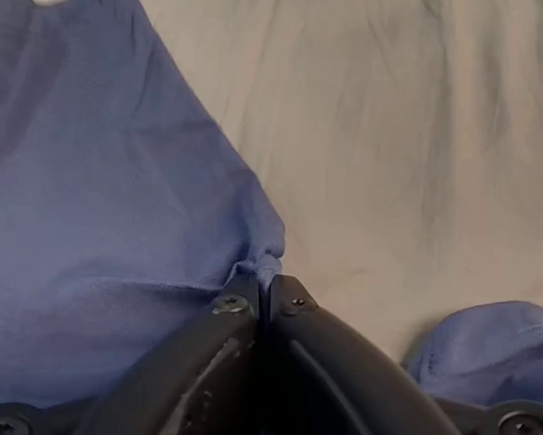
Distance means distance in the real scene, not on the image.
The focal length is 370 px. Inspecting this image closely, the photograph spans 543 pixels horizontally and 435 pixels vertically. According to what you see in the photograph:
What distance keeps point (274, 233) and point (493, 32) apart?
0.582 ft

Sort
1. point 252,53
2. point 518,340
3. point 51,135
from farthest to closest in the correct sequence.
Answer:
point 252,53, point 51,135, point 518,340

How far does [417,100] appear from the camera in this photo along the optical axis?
0.515ft

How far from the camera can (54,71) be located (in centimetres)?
14.5

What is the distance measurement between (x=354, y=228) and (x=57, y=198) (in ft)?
0.373

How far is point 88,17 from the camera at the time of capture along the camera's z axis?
15.6 centimetres

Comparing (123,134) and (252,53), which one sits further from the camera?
(252,53)

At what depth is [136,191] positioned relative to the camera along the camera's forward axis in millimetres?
131

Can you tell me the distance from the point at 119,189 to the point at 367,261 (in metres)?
0.095

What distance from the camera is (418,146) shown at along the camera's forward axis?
5.89 inches

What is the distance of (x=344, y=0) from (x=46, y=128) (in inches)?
6.56

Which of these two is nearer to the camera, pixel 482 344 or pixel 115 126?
pixel 482 344

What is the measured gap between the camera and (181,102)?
5.74 inches

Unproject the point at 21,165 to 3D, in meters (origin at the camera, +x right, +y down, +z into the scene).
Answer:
(-0.105, -0.016, 0.132)

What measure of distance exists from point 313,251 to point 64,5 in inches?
7.11

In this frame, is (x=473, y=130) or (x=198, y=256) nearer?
(x=198, y=256)

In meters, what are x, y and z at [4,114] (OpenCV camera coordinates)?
(-0.122, -0.039, 0.135)

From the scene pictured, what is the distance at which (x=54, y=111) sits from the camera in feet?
0.459

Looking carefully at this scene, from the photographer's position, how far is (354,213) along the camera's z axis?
14.0 cm

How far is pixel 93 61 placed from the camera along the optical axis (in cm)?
14.8

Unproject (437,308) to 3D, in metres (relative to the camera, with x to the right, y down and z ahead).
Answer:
(0.062, 0.037, 0.130)

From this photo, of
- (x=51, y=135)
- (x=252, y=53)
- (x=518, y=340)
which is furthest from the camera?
(x=252, y=53)

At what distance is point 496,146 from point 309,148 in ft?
0.298
